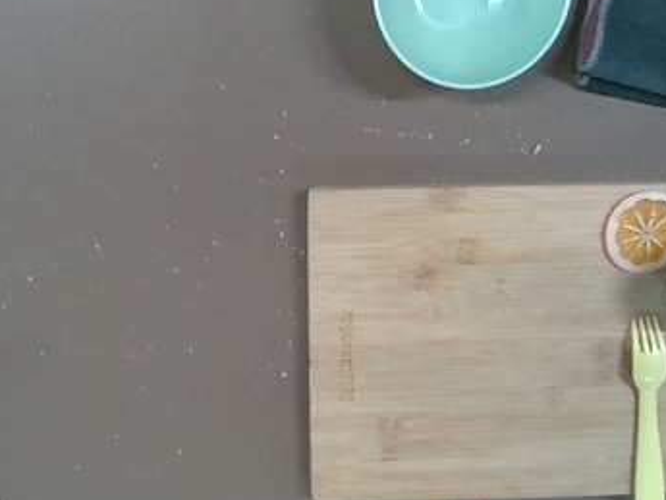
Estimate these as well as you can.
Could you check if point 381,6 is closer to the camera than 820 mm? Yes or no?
yes

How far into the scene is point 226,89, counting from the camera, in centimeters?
50.5

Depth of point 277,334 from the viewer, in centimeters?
54.6

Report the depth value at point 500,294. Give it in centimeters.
53.5

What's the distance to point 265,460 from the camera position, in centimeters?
56.8

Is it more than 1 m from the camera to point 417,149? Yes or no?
no

